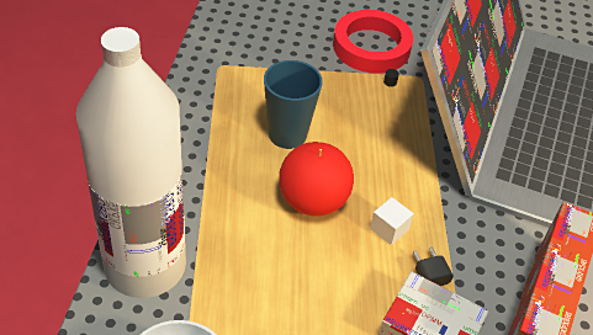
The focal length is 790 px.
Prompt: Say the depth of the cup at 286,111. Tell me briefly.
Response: The cup at 286,111 appears at a camera distance of 0.914 m.

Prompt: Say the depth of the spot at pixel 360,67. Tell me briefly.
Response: The spot at pixel 360,67 appears at a camera distance of 1.074 m.

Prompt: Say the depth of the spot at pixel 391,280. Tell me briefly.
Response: The spot at pixel 391,280 appears at a camera distance of 0.861 m.

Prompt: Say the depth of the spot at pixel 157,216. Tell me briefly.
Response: The spot at pixel 157,216 appears at a camera distance of 0.728 m.

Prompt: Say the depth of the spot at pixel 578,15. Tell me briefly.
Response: The spot at pixel 578,15 appears at a camera distance of 1.196 m.

